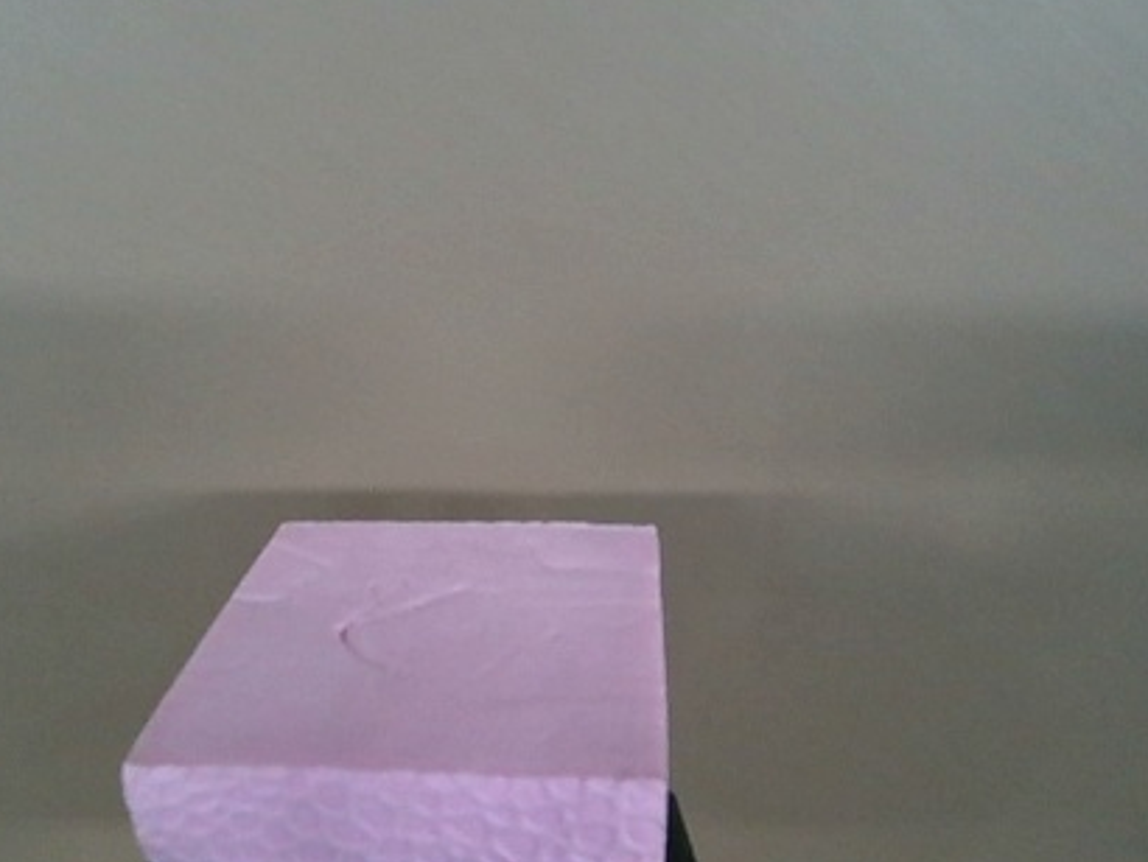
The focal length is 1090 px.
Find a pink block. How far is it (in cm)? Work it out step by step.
Position in the image: (396, 776)
Edges: (135, 824), (664, 824)
Size in the image = 664 − 135 = 529 px
Physical size ≈ 5.9 cm
Distance from the camera = focal length × physical size ÷ size in the image = 1090 × 5.9 ÷ 529 = 12.2 cm
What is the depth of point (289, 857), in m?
0.12
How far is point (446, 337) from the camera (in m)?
0.21
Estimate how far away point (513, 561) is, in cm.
16.2
